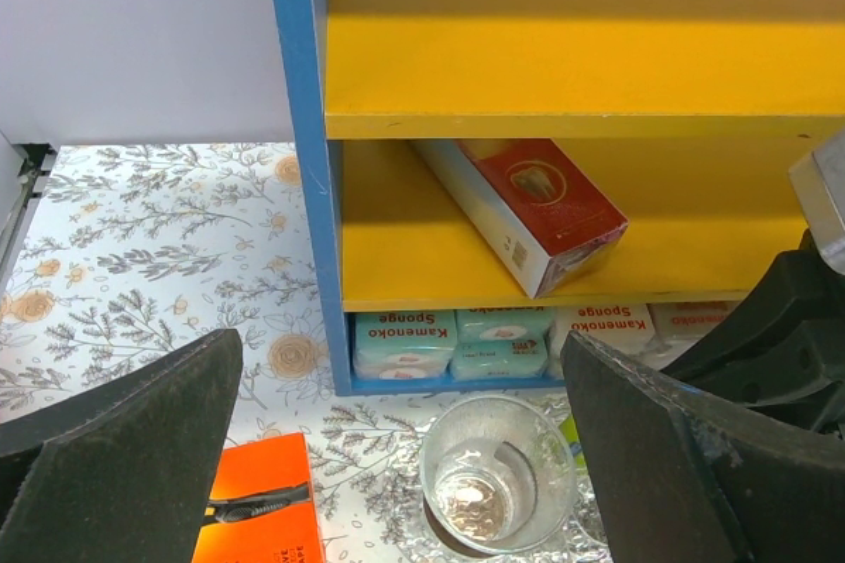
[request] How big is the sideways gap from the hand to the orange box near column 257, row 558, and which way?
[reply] 9.2 cm left.
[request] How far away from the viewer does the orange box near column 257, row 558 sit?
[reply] About 34.1 cm.
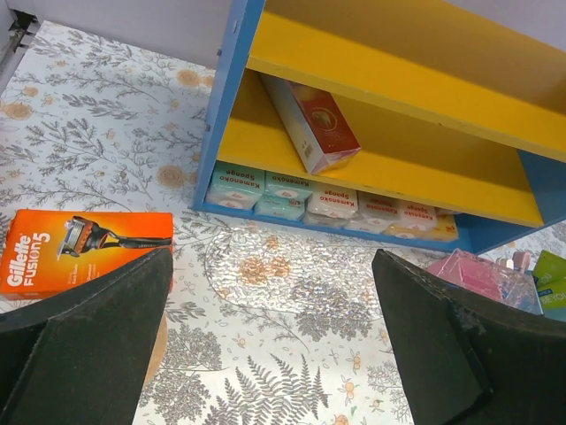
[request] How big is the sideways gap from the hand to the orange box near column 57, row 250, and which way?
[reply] 25.0 cm left.
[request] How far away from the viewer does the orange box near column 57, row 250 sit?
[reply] About 39.4 cm.
